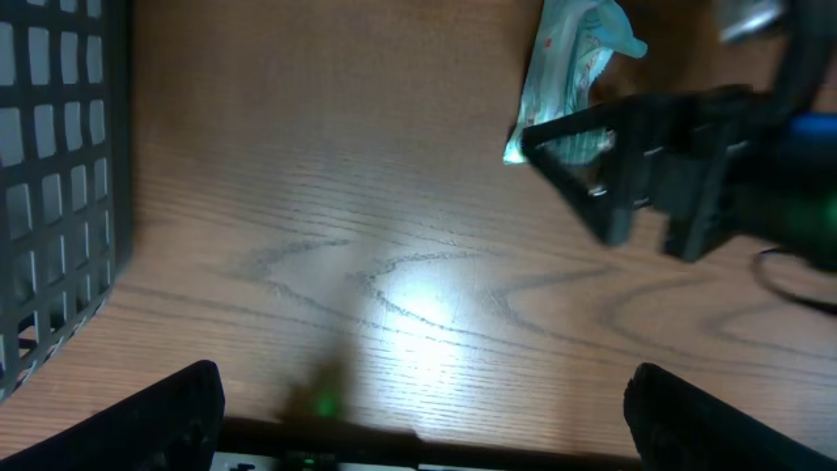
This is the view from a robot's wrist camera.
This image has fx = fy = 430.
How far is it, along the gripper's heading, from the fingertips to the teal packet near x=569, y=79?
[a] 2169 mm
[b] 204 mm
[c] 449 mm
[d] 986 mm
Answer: [b]
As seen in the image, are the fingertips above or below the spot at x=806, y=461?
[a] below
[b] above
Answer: [b]
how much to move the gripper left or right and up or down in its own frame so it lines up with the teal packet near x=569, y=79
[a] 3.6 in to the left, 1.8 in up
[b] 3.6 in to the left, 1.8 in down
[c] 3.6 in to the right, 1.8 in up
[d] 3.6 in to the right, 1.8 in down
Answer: [c]
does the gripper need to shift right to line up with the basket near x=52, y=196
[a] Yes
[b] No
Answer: [b]
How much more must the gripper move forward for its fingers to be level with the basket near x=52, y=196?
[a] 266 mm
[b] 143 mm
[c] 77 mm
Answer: [b]
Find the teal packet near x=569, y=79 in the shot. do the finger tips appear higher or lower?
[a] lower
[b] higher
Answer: [a]
